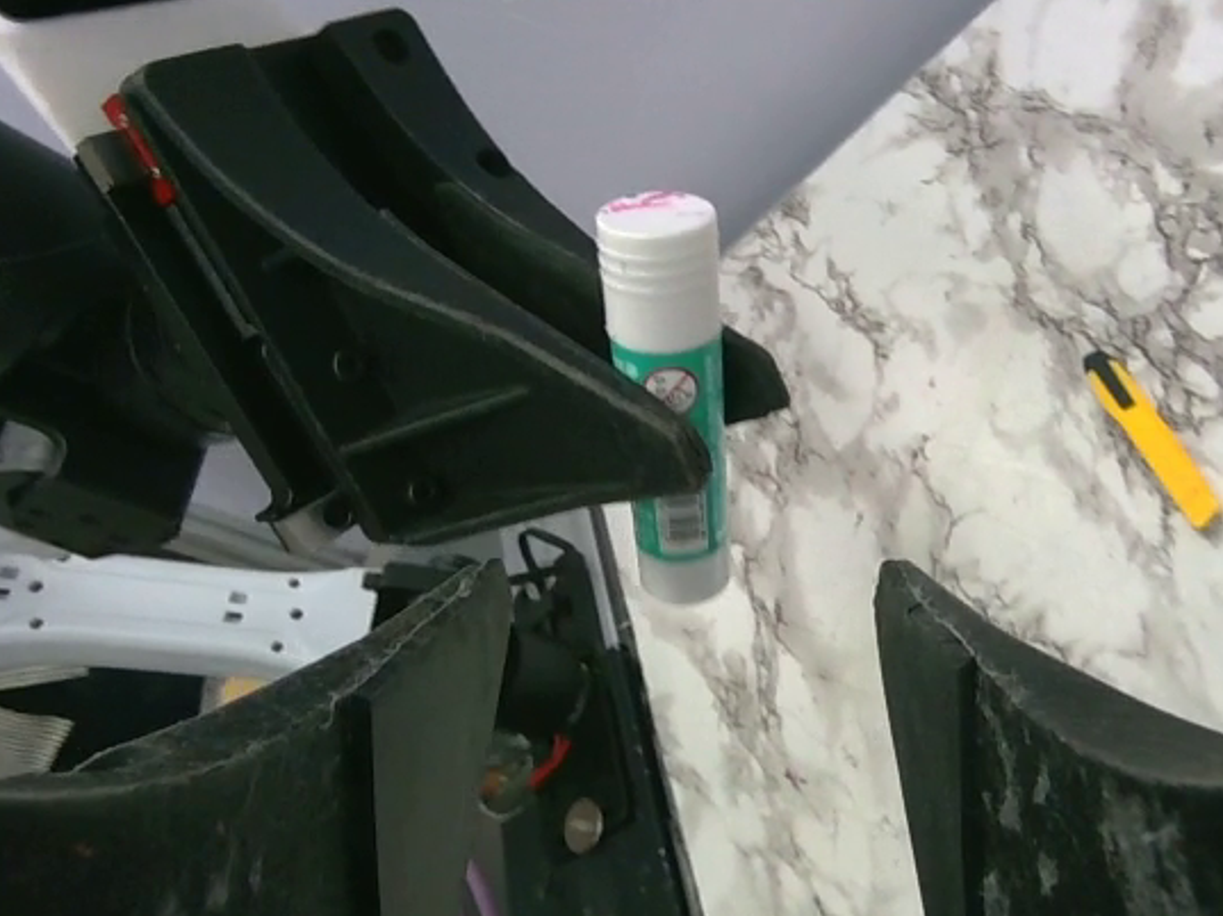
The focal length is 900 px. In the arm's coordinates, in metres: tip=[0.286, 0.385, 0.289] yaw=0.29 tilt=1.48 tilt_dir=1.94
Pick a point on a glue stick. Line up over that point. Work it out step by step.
Glue stick: at (654, 235)
Where the gripper would land: (1170, 832)
Gap right in the picture ≈ 0.020 m (as if seen from straight overhead; perspective puts the point's pixel left of the landing spot)
Gap up in the picture ≈ 0.040 m
Picture right, in the arm's axes = (cos(yaw), sin(yaw)) = (cos(0.29), sin(0.29)) = (0.958, 0.286)
Picture up, in the arm's axes = (-sin(yaw), cos(yaw)) = (-0.286, 0.958)
Move = gap right × picture right + gap up × picture up = 0.020 × (0.958, 0.286) + 0.040 × (-0.286, 0.958) = (0.008, 0.044) m
Target = tip + move = (0.286, 0.385) + (0.008, 0.044) = (0.294, 0.429) m
Distance to move = √(0.008² + 0.044²) = 0.045 m
Already lined up (within 0.02 m)? 0.045 ≥ 0.02, so no
